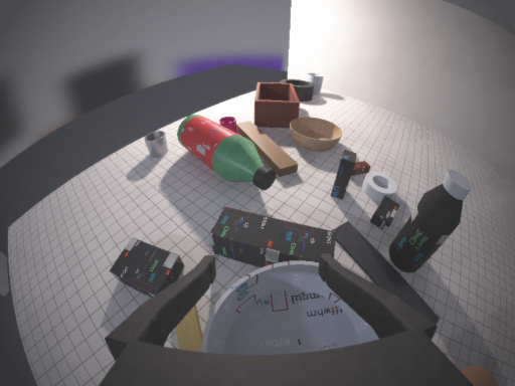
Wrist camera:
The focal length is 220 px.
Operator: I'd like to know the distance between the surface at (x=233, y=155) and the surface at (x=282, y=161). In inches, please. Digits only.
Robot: 3.7
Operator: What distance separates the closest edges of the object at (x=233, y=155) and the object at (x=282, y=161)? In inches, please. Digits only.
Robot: 1.1
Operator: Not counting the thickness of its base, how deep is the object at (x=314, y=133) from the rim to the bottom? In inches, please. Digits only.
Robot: 1.2
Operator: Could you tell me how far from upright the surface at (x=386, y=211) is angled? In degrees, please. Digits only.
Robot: 90
